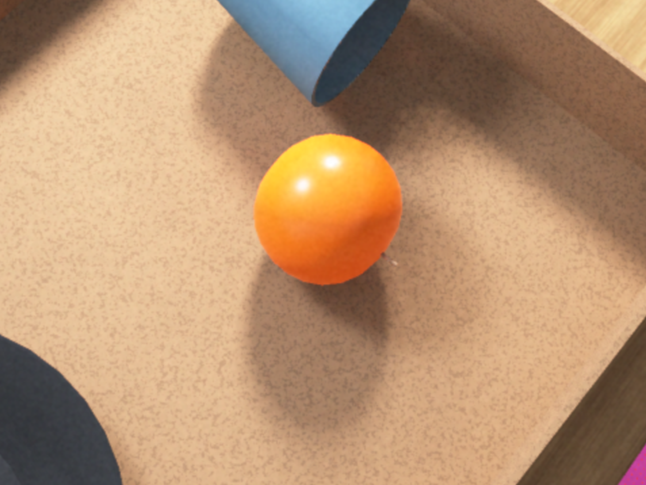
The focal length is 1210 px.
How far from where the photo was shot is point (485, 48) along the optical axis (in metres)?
0.755

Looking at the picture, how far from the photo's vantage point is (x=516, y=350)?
2.243ft

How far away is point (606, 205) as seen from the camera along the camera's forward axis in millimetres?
725

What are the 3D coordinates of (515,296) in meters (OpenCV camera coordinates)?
(0.110, 0.031, 0.696)

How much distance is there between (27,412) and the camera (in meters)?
0.625

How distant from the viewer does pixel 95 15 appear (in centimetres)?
73.2

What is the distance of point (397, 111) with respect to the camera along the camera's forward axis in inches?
28.80

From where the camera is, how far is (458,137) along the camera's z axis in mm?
730

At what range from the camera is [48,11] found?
72.9 centimetres

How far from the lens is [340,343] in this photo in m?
0.673
